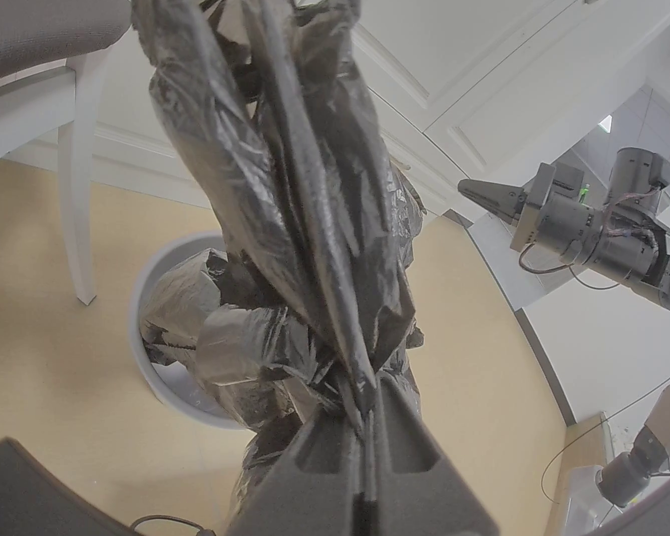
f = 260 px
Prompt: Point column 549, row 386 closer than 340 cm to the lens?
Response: yes

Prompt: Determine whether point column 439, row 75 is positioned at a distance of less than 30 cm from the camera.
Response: no

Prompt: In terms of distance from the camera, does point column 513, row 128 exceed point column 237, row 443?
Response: yes

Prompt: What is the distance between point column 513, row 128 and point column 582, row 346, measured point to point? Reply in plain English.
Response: The actual distance between point column 513, row 128 and point column 582, row 346 is close to 208.1 cm.

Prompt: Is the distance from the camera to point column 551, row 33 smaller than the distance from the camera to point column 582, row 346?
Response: yes

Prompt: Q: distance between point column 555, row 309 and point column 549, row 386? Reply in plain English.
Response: In the real scene, point column 555, row 309 and point column 549, row 386 are separated by 66.7 cm, point to point.

